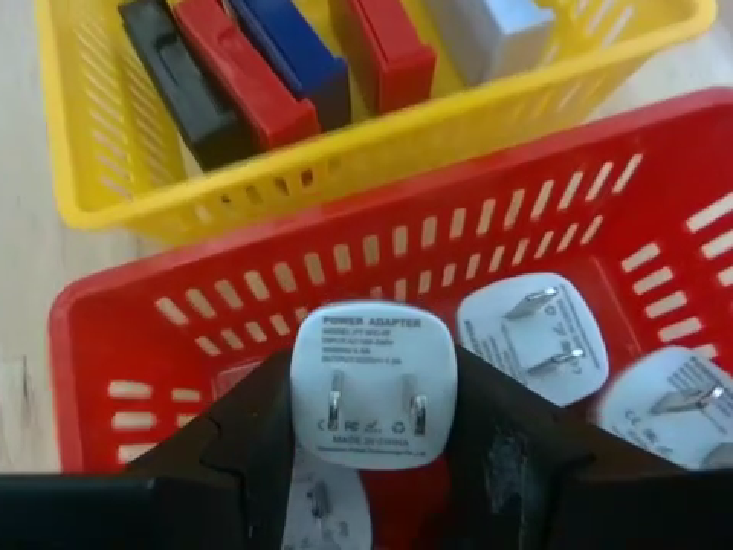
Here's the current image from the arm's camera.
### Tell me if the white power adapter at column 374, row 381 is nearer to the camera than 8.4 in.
Yes.

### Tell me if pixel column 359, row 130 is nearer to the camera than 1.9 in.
No.

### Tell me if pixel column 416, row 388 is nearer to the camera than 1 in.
No.

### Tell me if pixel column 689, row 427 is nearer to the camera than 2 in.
No.

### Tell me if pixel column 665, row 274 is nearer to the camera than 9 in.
Yes.

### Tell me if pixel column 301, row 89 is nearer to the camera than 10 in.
Yes.

